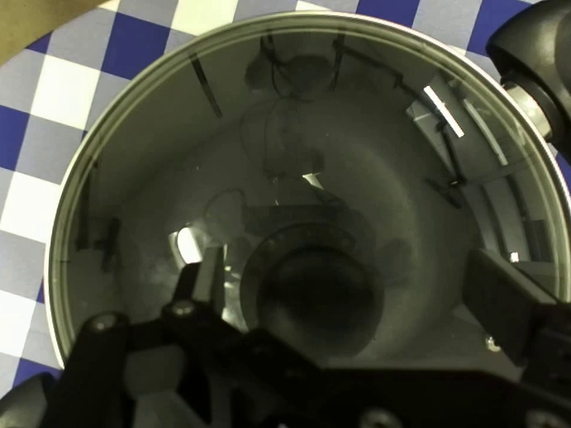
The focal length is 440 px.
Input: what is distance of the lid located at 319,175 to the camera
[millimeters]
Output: 310 millimeters
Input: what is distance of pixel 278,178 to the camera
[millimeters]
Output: 309 millimeters
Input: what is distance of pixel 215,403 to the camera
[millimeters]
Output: 100 millimeters
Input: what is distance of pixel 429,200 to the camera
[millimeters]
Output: 301 millimeters
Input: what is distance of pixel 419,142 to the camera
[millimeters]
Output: 288 millimeters
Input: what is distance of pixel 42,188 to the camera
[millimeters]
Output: 310 millimeters
